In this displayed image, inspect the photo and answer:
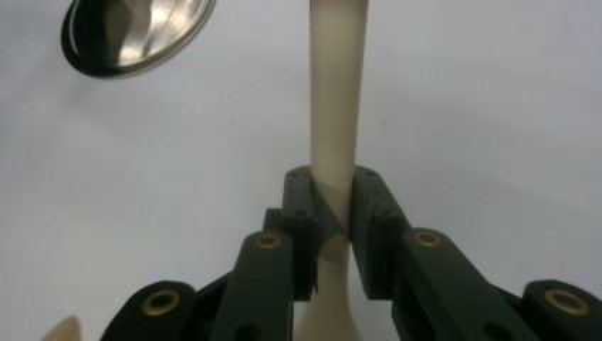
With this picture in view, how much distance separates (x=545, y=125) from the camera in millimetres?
160

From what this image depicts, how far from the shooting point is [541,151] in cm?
15.6

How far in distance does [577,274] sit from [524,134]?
7.0cm

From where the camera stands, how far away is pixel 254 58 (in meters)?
0.218

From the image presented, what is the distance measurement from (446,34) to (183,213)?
0.645 ft

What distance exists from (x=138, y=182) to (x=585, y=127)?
0.854ft

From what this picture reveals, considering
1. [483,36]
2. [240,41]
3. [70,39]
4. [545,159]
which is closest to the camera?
[545,159]

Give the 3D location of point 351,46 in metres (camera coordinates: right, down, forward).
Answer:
(0.013, -0.032, 0.080)

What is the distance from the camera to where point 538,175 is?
6.03 inches

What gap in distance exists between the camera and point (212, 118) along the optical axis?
21.0 cm

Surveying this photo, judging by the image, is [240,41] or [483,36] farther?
[240,41]

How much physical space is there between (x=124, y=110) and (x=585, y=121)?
0.287 m

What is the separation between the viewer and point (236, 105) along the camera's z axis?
20.9cm

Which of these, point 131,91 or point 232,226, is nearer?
point 232,226

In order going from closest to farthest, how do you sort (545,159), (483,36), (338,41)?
1. (338,41)
2. (545,159)
3. (483,36)

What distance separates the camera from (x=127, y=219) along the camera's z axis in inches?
7.82

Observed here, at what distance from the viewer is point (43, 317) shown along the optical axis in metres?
0.189

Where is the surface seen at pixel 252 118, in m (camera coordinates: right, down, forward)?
(-0.032, -0.034, 0.202)

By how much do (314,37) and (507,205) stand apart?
0.436ft

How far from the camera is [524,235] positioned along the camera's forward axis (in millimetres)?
147

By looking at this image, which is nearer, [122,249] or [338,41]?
[338,41]

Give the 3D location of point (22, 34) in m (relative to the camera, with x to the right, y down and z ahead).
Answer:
(-0.256, -0.125, 0.282)

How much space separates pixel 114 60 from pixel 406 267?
26.7 centimetres
